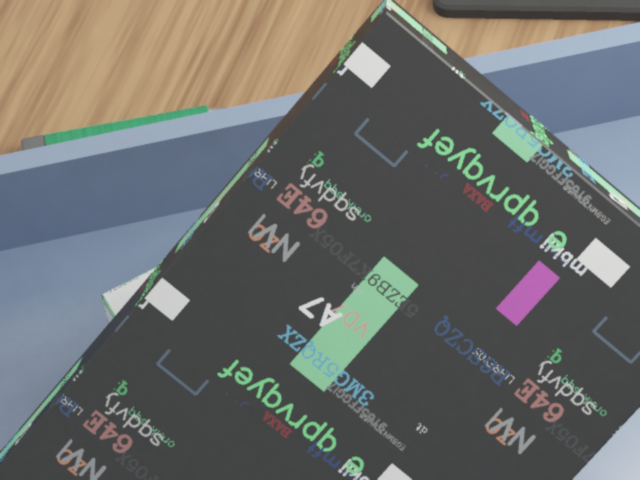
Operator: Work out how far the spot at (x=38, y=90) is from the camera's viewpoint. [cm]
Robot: ~120.5 centimetres
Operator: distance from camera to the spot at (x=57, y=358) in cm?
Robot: ~111.4 centimetres
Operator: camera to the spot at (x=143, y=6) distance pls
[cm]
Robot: ~123.3 centimetres
